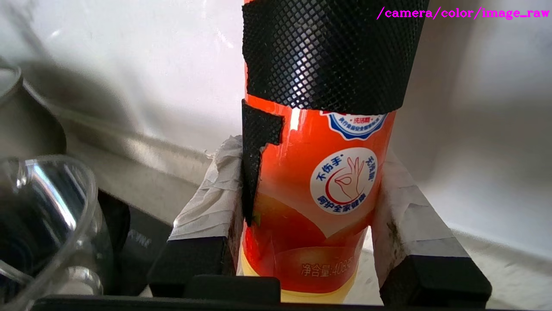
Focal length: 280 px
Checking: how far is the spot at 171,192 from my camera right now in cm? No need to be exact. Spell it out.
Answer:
Thirty-three centimetres.
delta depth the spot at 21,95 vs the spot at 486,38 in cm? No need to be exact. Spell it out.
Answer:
Sixteen centimetres.
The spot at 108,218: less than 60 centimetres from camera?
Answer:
Yep.
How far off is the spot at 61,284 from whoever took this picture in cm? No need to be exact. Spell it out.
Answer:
Twenty centimetres.
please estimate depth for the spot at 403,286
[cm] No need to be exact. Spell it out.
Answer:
Eight centimetres.
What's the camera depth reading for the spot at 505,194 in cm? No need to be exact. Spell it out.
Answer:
Sixteen centimetres.
